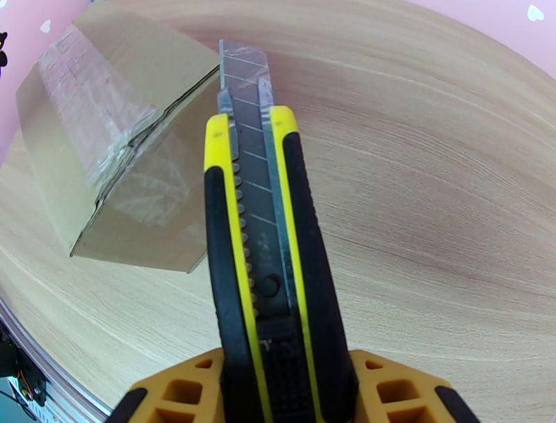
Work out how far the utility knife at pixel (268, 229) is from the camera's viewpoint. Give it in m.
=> around 0.082 m
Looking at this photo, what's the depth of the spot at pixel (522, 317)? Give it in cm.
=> around 23.3 cm
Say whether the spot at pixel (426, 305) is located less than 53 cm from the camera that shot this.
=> yes
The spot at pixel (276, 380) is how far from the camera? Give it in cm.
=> around 7.0 cm
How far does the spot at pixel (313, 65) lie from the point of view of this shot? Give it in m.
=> around 0.322 m
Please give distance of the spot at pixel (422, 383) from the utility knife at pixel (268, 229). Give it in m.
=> around 0.062 m
